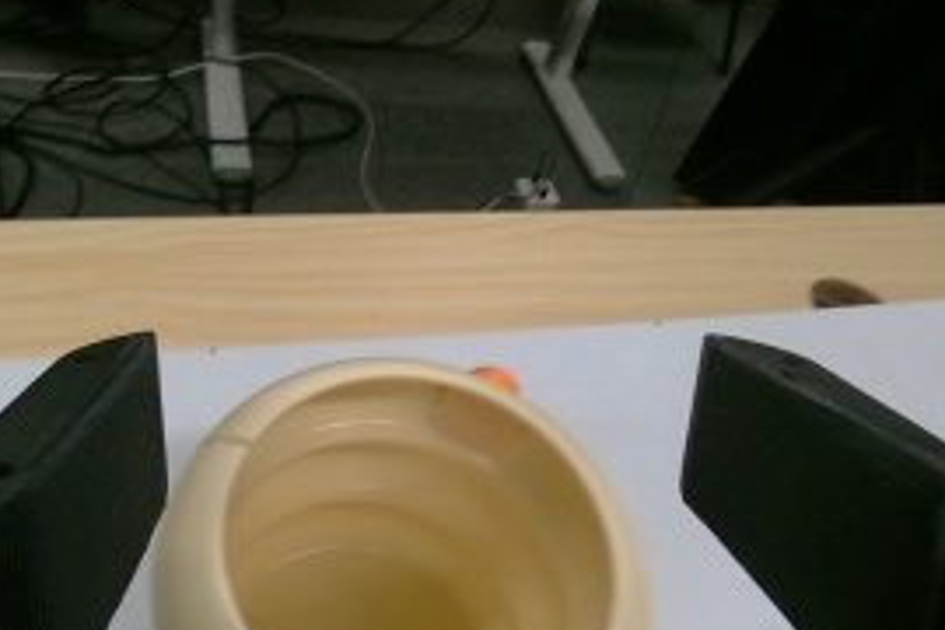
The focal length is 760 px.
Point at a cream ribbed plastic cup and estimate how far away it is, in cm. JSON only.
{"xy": [400, 607], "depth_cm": 23.8}
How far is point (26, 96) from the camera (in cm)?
144.3
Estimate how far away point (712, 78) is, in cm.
189.1
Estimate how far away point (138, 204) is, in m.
1.322
